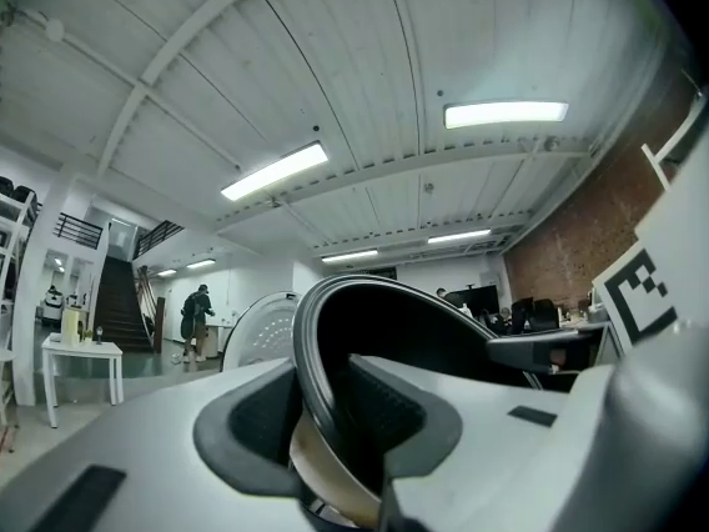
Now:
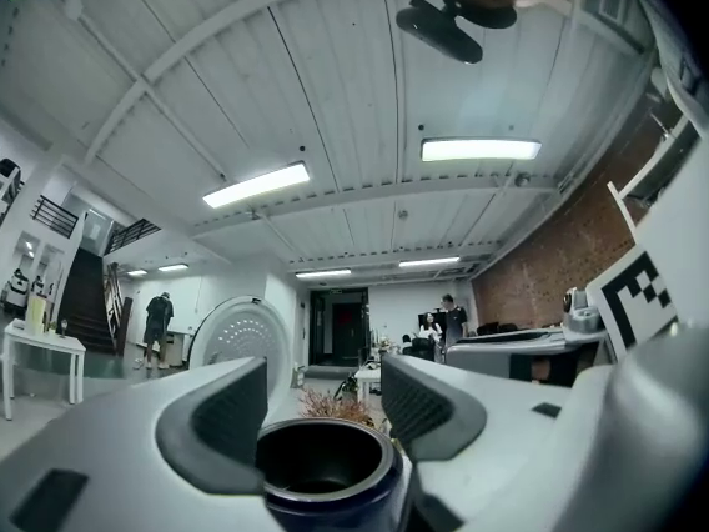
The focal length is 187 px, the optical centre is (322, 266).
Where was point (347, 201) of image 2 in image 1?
[369, 179]
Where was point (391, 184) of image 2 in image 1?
[413, 156]
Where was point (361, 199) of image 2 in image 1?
[383, 175]
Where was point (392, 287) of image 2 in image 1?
[421, 265]
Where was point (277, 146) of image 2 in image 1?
[290, 129]
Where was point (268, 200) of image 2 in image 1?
[287, 186]
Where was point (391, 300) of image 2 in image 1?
[421, 278]
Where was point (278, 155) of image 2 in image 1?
[292, 138]
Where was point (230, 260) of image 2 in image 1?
[255, 251]
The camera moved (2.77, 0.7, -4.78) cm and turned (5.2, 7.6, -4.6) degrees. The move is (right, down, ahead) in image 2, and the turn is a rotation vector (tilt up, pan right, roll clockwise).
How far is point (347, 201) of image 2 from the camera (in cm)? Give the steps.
Match in image 1: (369, 179)
Lens distortion: small
Without the rotation = (369, 179) rotated by (-5.2, -7.6, 4.6) degrees = (348, 204)
Shift in y = 204 - 201 = 3 px, too small to triangulate
Estimated depth: about 216.3 cm
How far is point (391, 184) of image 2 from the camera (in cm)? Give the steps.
Match in image 1: (413, 156)
Lens distortion: too large to triangulate
Estimated depth: about 207.4 cm
